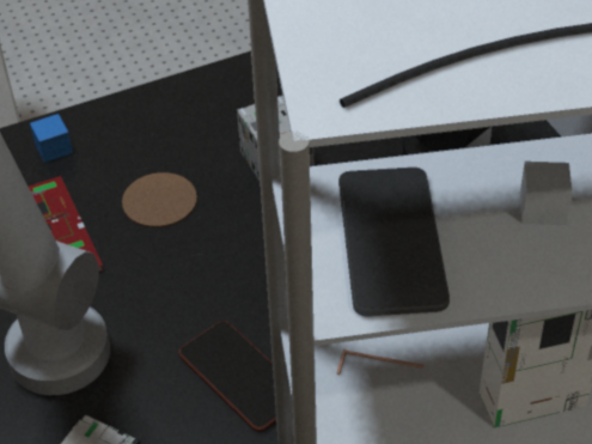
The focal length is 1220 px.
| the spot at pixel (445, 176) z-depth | 1005 mm. |
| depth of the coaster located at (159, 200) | 1560 mm. |
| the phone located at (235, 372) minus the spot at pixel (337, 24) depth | 540 mm. |
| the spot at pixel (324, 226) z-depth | 969 mm. |
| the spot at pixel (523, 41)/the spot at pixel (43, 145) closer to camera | The spot at pixel (523, 41). |
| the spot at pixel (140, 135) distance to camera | 1651 mm. |
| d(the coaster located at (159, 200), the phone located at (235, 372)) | 297 mm. |
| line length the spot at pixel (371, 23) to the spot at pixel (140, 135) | 867 mm. |
